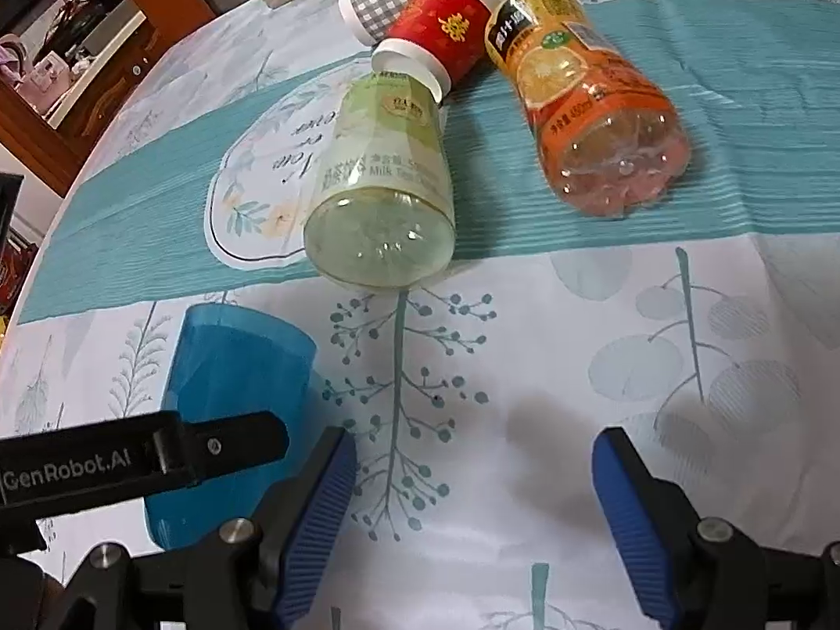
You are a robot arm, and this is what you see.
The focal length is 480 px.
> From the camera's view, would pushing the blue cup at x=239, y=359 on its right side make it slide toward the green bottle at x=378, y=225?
no
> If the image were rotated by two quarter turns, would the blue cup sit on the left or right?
right
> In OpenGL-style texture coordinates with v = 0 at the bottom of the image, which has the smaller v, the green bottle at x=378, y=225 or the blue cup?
the blue cup
